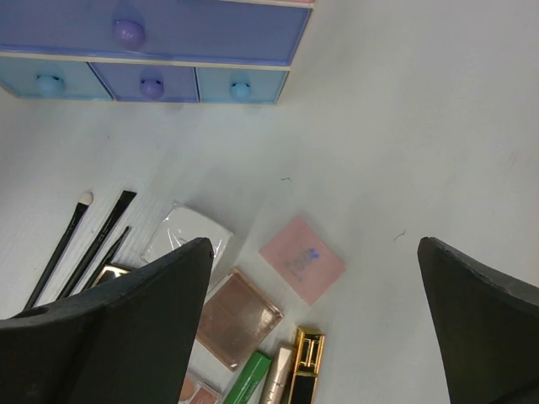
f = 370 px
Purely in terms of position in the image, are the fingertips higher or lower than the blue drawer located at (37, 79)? lower
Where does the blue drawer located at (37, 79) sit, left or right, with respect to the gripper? left
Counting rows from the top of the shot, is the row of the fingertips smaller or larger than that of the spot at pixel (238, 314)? smaller
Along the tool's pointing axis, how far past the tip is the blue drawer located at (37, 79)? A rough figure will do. 0.17 m
